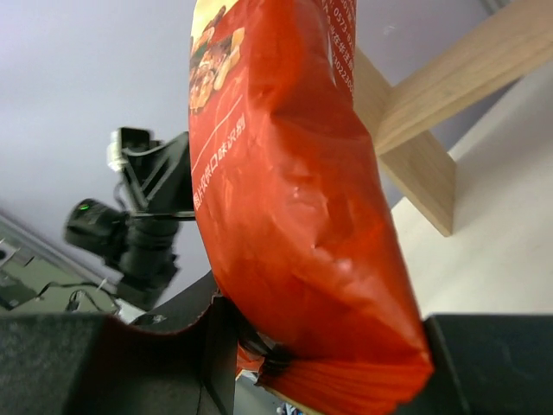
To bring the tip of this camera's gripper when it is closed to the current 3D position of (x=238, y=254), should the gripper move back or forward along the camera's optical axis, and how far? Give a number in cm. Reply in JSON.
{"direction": "back", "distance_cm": 6.1}

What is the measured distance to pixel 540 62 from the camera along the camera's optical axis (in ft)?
1.166

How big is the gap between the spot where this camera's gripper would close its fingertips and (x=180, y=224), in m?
0.256

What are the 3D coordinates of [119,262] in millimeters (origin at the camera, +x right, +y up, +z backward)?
(-189, -60, -396)

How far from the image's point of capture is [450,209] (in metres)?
0.610

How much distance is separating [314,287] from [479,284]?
0.499 m

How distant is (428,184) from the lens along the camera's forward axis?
0.592 meters

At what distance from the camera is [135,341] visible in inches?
1.28

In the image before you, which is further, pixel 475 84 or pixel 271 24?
pixel 475 84

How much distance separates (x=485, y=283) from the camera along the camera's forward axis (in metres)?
0.470

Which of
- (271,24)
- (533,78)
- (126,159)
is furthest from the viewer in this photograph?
(533,78)

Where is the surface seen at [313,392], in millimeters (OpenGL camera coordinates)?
(7, -37, -69)

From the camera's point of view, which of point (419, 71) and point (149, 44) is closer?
point (419, 71)

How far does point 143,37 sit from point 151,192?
46.6 cm

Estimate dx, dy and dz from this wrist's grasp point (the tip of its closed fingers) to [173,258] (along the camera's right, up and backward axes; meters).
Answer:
(-0.128, -0.039, -0.263)

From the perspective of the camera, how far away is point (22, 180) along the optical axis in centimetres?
69.2

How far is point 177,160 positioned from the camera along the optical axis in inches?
12.24

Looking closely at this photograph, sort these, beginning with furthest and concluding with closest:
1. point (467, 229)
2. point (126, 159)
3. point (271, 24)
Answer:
1. point (467, 229)
2. point (126, 159)
3. point (271, 24)

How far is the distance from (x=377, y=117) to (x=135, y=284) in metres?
0.442

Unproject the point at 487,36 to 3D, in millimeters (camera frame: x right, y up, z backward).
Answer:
(290, 243, -466)

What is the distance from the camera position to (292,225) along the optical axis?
0.074 meters

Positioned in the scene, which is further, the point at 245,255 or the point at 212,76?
the point at 212,76

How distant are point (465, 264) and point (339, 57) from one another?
1.656ft

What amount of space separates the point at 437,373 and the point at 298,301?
0.146 ft

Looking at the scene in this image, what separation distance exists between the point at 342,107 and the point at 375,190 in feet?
0.088

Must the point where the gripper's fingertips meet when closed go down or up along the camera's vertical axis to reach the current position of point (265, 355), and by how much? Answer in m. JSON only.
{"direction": "down", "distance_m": 0.021}

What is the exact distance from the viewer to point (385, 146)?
0.498m
